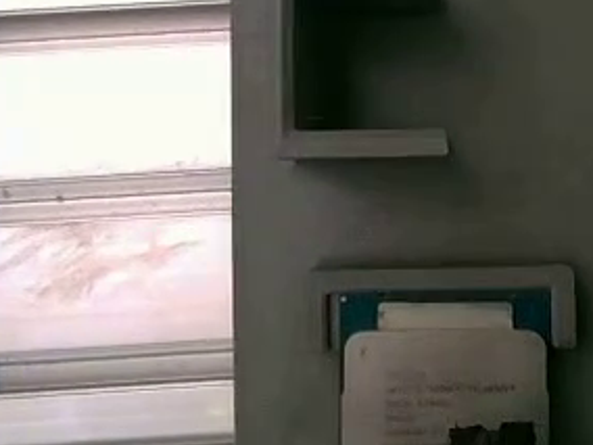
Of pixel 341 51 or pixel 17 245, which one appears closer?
pixel 341 51

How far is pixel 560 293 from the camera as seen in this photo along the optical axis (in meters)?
0.173

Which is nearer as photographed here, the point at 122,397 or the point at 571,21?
the point at 571,21

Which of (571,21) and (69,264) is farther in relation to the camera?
(69,264)

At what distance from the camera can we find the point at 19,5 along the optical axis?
204mm

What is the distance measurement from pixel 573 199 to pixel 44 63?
12.8 cm

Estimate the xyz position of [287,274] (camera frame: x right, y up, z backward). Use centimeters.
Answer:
(-0.1, -1.2, -19.3)

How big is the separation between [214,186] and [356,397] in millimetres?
59

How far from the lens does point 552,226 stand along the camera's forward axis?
18.4cm

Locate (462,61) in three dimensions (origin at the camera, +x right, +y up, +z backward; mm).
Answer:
(38, 37, -185)

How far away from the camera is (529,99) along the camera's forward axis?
0.183 meters

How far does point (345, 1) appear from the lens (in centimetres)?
16.9

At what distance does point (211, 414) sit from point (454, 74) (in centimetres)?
9.7

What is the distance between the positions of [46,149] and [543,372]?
0.125 metres

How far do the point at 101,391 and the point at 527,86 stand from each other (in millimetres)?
122

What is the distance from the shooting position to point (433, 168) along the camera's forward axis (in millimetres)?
187

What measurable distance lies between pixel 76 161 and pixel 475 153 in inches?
3.68

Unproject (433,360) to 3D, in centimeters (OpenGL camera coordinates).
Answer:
(2.9, -2.9, -17.5)

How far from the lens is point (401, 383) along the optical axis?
0.176 m

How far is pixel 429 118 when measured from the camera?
18.6cm

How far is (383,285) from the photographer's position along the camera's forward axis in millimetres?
180
